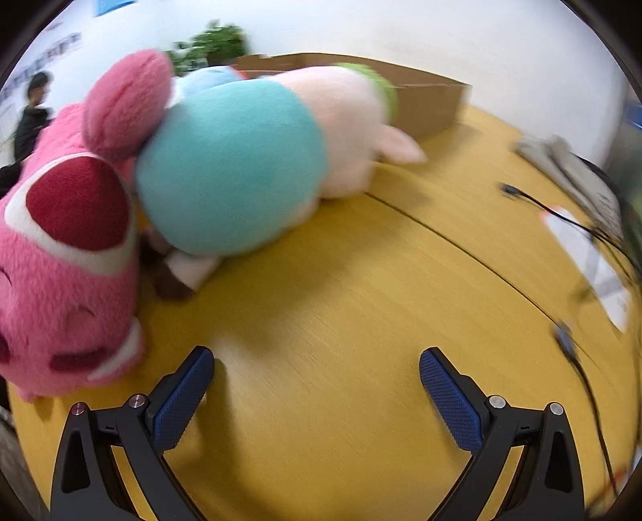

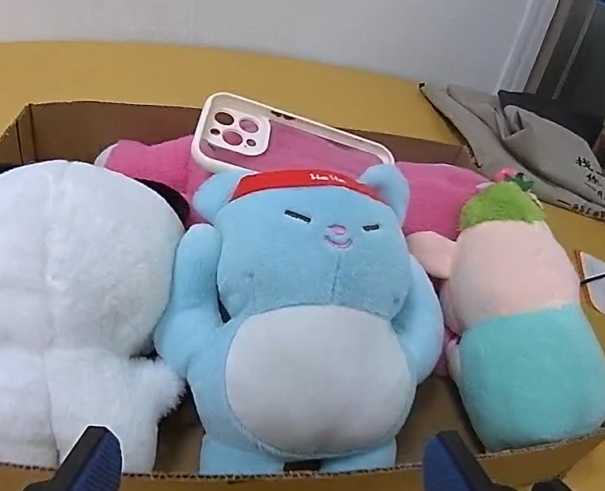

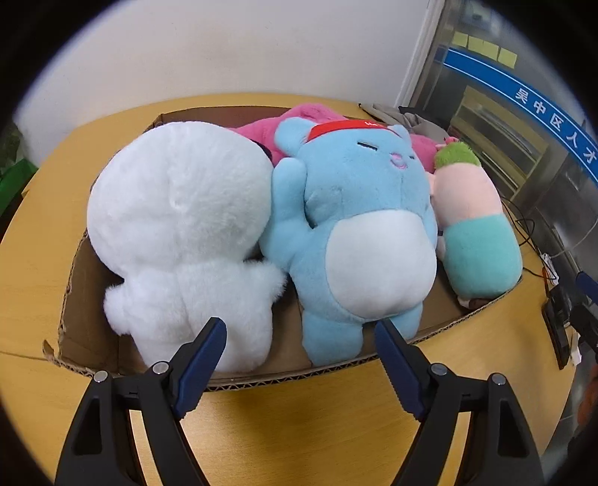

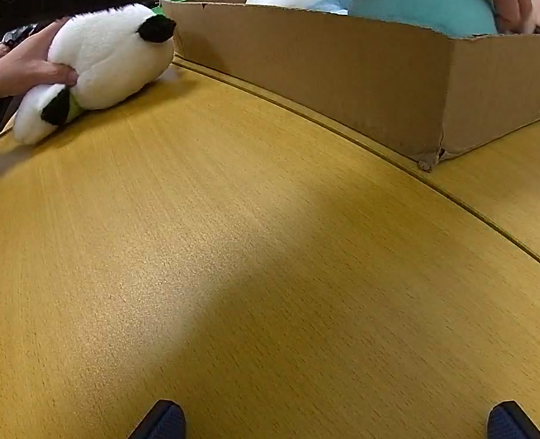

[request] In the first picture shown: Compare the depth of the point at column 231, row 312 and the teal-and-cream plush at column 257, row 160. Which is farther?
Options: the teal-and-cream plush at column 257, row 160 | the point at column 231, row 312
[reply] the point at column 231, row 312
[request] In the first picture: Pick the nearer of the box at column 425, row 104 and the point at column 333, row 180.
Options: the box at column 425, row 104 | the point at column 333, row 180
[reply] the point at column 333, row 180
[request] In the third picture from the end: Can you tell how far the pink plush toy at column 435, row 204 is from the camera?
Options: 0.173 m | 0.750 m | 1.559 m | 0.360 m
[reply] 0.360 m
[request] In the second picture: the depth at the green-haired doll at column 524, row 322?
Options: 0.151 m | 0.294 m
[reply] 0.294 m
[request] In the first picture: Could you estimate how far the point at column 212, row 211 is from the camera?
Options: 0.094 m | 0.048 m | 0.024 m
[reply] 0.094 m
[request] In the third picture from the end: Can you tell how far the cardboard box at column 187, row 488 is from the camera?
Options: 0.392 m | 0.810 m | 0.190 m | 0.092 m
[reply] 0.190 m
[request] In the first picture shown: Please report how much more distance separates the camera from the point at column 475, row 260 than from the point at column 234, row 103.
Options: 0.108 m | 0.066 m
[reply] 0.066 m
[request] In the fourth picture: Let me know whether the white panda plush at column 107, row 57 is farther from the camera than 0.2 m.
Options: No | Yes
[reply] Yes
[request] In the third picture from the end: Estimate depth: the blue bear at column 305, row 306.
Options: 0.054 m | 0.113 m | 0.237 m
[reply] 0.237 m
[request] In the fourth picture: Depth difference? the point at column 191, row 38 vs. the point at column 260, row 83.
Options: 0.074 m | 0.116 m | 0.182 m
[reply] 0.074 m
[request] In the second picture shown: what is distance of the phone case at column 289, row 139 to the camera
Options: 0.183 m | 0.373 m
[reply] 0.373 m
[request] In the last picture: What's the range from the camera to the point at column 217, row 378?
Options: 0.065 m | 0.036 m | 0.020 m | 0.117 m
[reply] 0.117 m
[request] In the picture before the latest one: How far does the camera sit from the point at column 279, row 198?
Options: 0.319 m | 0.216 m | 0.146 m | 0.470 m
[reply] 0.146 m
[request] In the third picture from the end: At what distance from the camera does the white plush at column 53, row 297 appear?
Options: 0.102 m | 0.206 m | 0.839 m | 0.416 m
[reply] 0.206 m
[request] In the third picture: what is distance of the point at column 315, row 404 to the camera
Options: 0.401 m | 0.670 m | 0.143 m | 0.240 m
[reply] 0.143 m
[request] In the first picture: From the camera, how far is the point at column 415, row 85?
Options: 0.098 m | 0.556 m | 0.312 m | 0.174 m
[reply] 0.174 m
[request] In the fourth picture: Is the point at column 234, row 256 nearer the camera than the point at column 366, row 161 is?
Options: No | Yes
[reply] Yes
